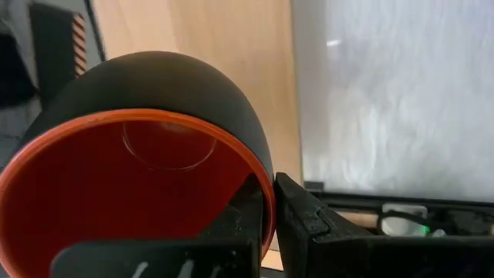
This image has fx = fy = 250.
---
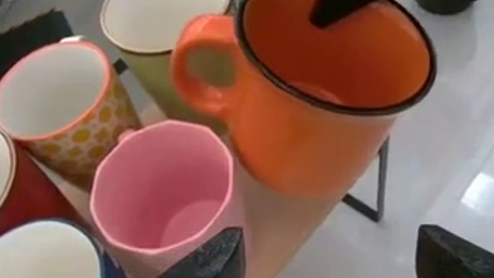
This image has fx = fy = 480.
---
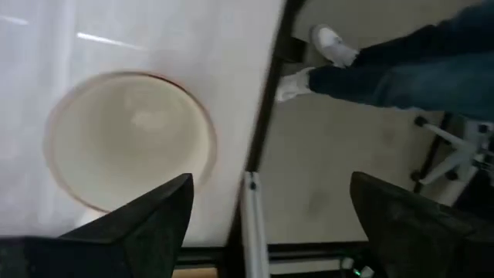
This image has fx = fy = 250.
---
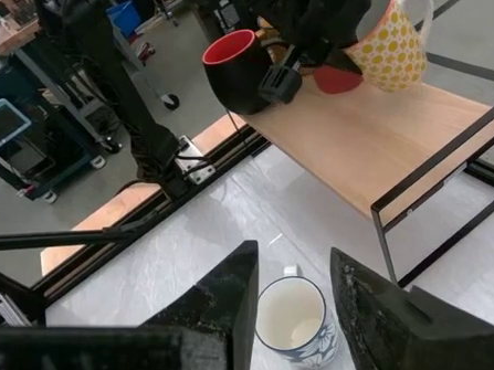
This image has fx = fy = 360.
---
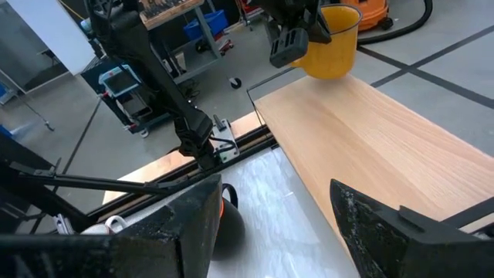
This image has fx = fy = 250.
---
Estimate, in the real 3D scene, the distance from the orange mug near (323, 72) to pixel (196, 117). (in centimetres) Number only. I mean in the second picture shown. 10.8
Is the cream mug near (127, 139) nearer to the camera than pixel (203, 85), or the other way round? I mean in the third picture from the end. cream mug near (127, 139)
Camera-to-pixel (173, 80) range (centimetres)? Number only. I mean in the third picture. 25.8
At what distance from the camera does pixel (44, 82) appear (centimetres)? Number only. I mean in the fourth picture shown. 241.1
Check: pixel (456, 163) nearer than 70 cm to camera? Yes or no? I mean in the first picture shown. Yes.
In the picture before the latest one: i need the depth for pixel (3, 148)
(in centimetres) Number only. 249.6
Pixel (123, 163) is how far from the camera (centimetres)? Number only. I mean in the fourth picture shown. 264.2
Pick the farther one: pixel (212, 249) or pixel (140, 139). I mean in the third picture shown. pixel (212, 249)
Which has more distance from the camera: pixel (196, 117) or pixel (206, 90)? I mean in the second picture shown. pixel (196, 117)
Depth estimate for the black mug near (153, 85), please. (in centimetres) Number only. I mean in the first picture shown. 7.9
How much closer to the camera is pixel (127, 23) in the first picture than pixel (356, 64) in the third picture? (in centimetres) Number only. 85.4
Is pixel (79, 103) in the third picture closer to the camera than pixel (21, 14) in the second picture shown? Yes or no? Yes.
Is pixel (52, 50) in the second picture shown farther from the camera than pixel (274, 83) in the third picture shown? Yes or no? Yes.
